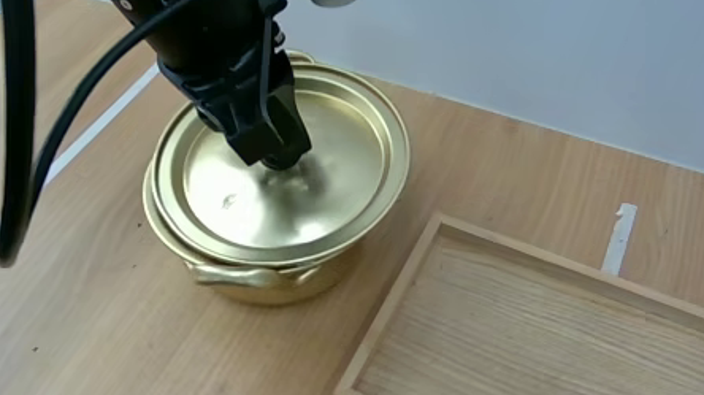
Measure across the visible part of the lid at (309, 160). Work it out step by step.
Actual size: about 16.9 cm
Opposite edges: (163, 217), (403, 125)
Apparent size = sqrt((403 - 163)^2 + (217 - 125)^2) = 257 px
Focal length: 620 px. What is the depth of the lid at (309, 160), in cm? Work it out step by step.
Distance = focal length * actual size / apparent size = 620 * 16.9 / 257 = 40.8 cm
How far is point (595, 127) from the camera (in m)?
0.51
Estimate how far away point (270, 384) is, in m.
0.40
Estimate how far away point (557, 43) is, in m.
0.47
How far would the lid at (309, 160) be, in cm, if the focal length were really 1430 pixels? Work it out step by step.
Distance = focal length * actual size / apparent size = 1430 * 16.9 / 257 = 94.0 cm
